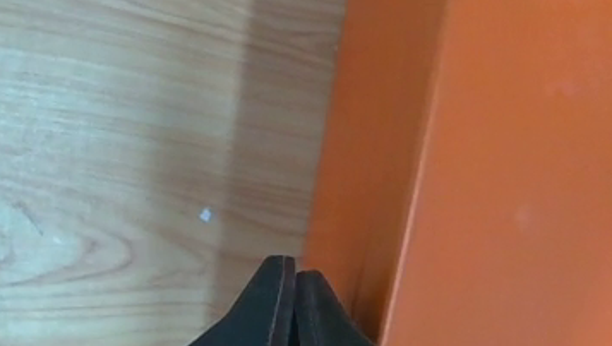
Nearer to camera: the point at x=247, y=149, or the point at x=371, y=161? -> the point at x=371, y=161
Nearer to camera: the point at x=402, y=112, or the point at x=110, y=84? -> the point at x=402, y=112
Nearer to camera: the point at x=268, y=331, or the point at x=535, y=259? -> the point at x=268, y=331
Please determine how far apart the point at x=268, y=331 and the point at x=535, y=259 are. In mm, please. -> 53 mm
